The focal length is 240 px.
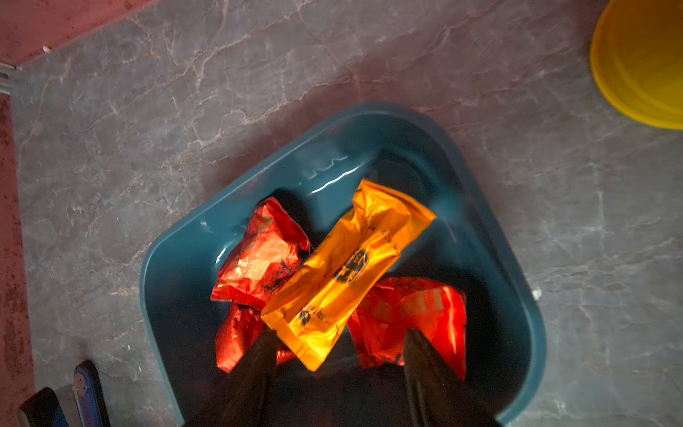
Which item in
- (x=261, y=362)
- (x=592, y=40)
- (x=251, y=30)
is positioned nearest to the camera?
(x=261, y=362)

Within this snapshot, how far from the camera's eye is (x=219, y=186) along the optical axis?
24.1 cm

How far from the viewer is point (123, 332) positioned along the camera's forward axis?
0.986 feet

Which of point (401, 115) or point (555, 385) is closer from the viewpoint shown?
point (401, 115)

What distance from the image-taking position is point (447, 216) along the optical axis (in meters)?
0.165

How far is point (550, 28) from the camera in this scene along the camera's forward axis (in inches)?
5.87

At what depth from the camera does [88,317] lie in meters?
0.324

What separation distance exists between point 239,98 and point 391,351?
235 millimetres

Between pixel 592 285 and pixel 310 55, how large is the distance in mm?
251

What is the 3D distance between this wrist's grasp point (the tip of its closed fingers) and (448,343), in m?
0.070

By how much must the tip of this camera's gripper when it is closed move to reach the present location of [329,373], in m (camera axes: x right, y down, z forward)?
(-0.007, 0.077, 0.105)

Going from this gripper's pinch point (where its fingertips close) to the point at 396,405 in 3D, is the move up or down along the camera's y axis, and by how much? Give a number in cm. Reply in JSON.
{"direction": "down", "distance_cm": 6.0}

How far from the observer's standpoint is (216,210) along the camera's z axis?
170 mm

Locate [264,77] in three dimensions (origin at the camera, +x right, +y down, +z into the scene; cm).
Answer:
(-6.6, -11.2, 21.8)

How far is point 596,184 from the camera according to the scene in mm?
145

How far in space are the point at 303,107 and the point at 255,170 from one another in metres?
0.087

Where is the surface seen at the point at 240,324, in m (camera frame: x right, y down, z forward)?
(-0.076, 0.084, 0.188)

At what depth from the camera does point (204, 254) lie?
0.727 feet

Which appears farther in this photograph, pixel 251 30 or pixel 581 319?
pixel 251 30

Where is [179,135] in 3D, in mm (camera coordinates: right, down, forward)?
(-168, -74, 255)

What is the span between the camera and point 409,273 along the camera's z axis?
7.11 inches

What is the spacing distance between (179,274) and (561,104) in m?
0.305

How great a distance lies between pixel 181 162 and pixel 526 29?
31.1 centimetres

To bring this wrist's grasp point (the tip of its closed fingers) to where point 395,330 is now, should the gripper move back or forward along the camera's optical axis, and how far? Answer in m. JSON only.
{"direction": "forward", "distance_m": 0.051}

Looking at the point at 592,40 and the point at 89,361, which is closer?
the point at 592,40

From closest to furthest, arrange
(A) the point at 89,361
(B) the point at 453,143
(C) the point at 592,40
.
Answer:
1. (B) the point at 453,143
2. (C) the point at 592,40
3. (A) the point at 89,361

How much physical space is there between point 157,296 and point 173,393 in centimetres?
6.8
